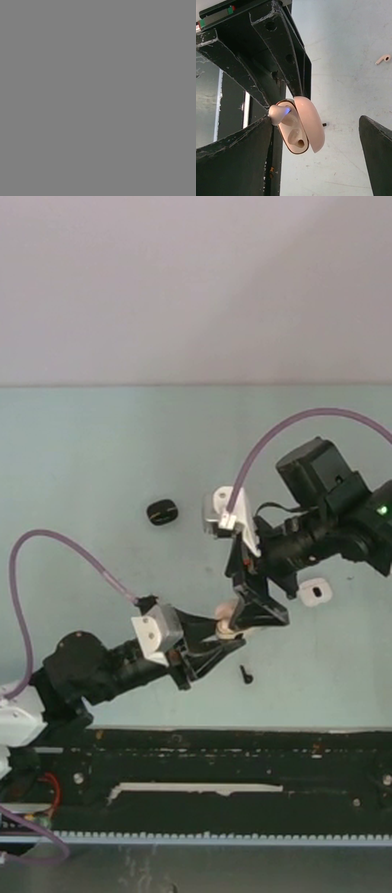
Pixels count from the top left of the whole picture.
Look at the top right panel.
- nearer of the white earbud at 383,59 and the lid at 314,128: The lid
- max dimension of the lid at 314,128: 1.9 in
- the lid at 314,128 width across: 0.6 in
